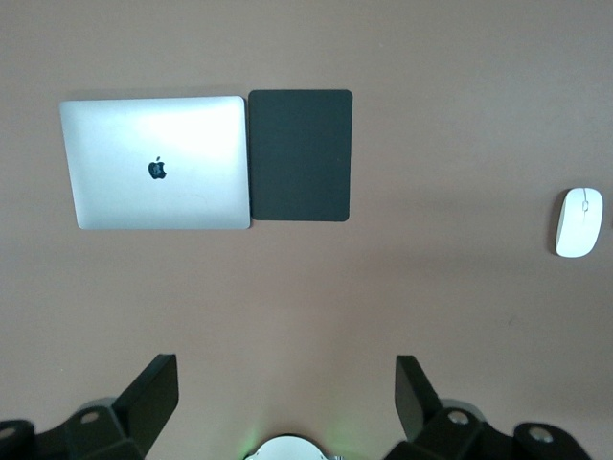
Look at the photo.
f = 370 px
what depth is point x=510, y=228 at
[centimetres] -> In camera coordinates, point x=510, y=228 has a depth of 61.0 cm.
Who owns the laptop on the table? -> I can't tell from the photo who owns the laptop.
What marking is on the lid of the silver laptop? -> It has a dark apple-shaped logo in the middle of the lid.
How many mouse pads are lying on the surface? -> Just one.
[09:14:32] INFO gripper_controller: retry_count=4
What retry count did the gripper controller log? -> 4 retries
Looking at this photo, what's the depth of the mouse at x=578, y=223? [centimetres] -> Along the camera's viewing axis, the mouse at x=578, y=223 is 57.9 cm out.
